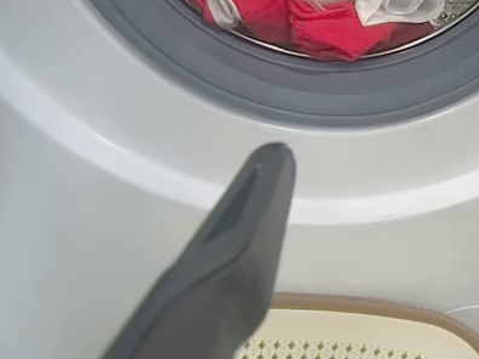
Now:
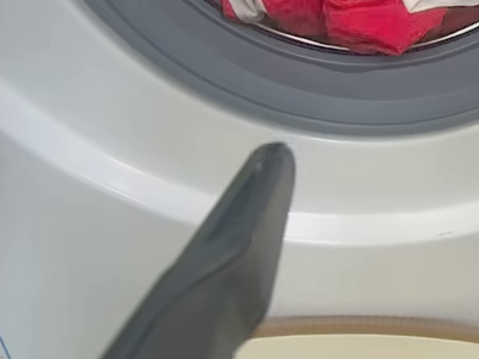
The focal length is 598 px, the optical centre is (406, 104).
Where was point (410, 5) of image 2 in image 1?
[364, 19]
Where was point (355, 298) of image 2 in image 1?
[309, 280]
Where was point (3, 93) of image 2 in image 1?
[13, 73]
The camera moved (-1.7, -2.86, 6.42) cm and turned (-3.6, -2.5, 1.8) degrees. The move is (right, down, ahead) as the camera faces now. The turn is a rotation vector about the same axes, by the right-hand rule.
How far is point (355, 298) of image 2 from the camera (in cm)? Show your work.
Match in image 1: (309, 280)
Lens distortion: small
Without the rotation = (309, 280) rotated by (3.6, 2.5, -1.8) degrees = (342, 241)
Shift in y = 241 - 298 = -57 px
Pixels from centre = 241 - 104 = 137 px
Depth = (focal length × move down - pixels from centre × move ahead) / shift = (598 × (-2.86) - 137 × 6.42) / (-57) = (-1710.28 - 879.54) / (-57) = -2589.82 / (-57) = 45.4 cm
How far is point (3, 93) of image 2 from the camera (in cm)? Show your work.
Match in image 1: (13, 73)
Lens distortion: too large to triangulate
Estimated depth ≈ 29.8 cm
